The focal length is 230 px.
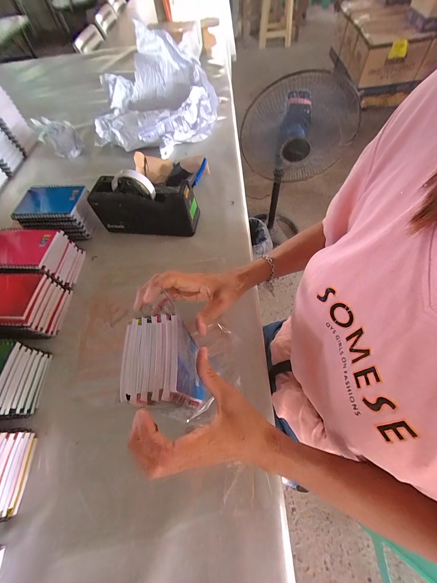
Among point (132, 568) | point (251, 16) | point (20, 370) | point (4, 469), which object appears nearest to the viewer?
point (132, 568)

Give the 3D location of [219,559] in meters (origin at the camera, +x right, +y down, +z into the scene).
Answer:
(0.001, 0.293, 0.256)

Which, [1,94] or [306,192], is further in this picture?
[306,192]

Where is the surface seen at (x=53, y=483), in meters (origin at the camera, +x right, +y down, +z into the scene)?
(-0.213, 0.247, 0.301)

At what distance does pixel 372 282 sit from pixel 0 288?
0.524 m

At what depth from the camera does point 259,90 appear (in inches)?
88.66

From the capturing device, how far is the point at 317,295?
0.261 m

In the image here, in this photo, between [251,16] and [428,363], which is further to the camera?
[251,16]

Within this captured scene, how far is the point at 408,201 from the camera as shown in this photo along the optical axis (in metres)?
0.190

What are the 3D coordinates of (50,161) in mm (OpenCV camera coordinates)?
(-471, -365, 656)

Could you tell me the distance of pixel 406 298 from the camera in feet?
0.583

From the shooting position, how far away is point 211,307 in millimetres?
302

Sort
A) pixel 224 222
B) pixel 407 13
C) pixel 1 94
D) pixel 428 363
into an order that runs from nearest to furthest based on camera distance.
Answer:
pixel 428 363, pixel 224 222, pixel 1 94, pixel 407 13

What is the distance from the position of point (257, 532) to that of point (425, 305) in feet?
0.980

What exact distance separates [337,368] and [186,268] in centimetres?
31.7

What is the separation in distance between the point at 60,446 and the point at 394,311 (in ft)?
1.418

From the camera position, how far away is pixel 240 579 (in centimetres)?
24.5

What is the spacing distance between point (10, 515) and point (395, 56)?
2413 mm

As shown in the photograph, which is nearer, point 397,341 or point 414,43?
point 397,341

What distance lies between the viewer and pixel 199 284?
30.3 centimetres

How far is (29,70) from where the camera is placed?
1095 mm

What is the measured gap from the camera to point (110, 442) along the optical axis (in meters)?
0.322

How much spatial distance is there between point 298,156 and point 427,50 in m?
1.518
